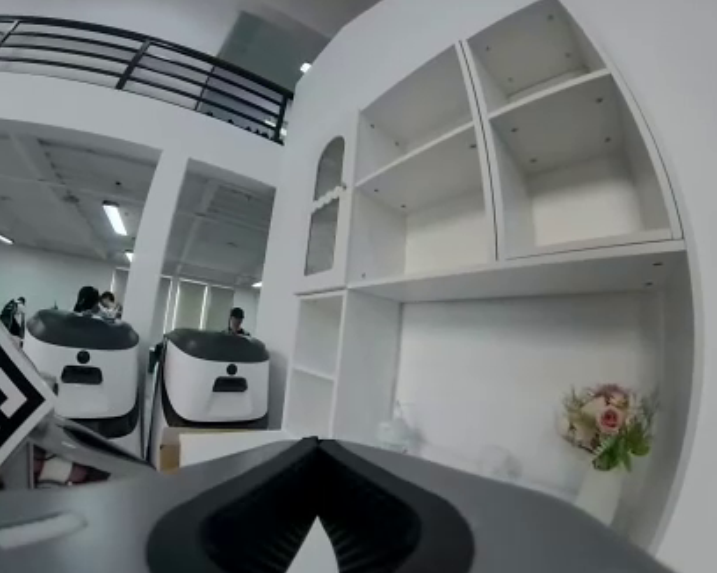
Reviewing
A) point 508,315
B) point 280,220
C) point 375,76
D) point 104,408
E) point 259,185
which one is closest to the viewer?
point 508,315

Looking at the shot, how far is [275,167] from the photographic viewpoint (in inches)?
82.45

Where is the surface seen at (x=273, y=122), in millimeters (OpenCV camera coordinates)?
(-778, -1615, 2298)

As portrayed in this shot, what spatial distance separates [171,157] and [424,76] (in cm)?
175.9

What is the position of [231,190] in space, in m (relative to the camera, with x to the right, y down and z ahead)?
(-1.201, -0.951, 2.322)

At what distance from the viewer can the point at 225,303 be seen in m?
4.841

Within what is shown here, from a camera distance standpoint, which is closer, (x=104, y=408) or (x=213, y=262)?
(x=104, y=408)

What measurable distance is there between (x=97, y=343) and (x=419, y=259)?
1.230 metres

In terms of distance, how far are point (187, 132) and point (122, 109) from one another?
1.731 feet

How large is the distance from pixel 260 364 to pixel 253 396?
15.8 centimetres

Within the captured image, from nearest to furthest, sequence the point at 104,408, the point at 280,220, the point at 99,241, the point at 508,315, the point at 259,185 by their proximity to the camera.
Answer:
1. the point at 508,315
2. the point at 104,408
3. the point at 280,220
4. the point at 259,185
5. the point at 99,241

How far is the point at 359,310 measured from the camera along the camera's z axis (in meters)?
0.734

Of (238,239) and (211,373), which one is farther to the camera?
(238,239)

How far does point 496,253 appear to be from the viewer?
1.426ft

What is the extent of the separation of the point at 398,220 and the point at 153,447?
1.499 m

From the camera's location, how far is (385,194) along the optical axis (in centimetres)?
80.4

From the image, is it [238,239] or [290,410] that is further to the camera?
[238,239]

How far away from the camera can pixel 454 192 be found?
756mm

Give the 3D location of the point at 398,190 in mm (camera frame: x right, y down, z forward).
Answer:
(121, -286, 783)

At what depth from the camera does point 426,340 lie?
0.776 m

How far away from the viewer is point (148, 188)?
2258 millimetres

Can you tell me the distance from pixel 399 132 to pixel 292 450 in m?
1.041

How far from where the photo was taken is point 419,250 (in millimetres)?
856
